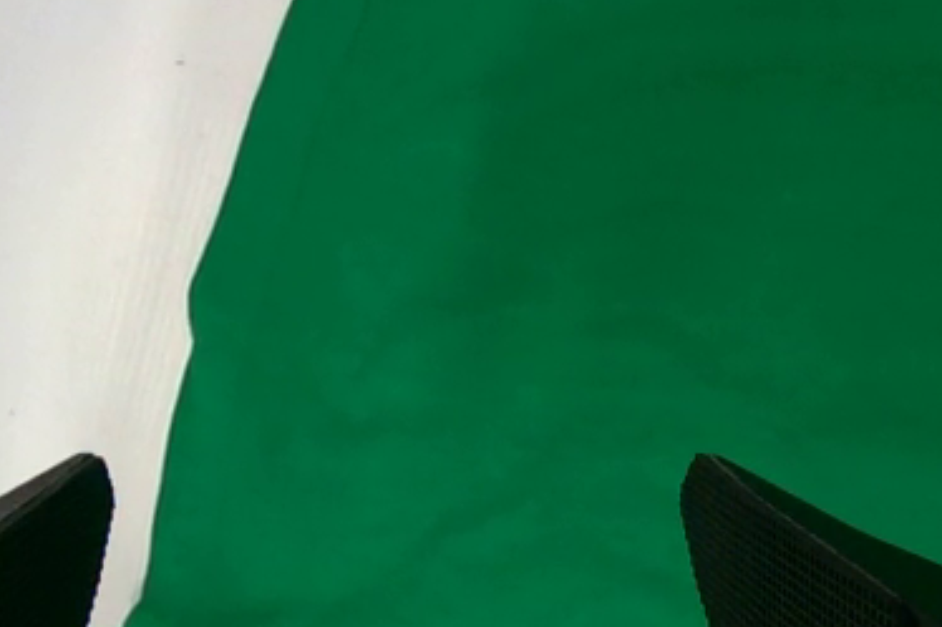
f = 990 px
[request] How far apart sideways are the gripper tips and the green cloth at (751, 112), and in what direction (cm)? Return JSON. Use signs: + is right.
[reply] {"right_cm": 10}
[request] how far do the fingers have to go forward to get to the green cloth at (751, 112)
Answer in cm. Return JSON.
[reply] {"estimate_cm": 14}
